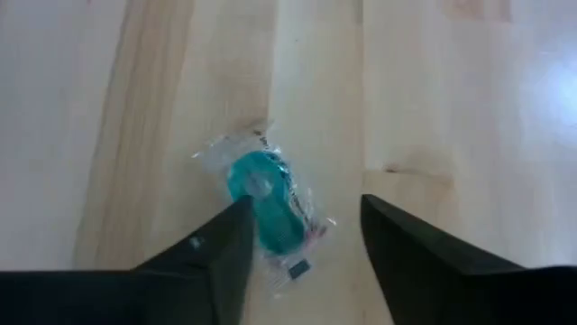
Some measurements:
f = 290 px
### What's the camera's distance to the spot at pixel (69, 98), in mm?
around 134 mm

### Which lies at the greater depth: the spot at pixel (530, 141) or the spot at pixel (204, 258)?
the spot at pixel (530, 141)

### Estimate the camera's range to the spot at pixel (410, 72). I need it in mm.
around 150 mm

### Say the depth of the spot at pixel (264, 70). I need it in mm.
around 145 mm

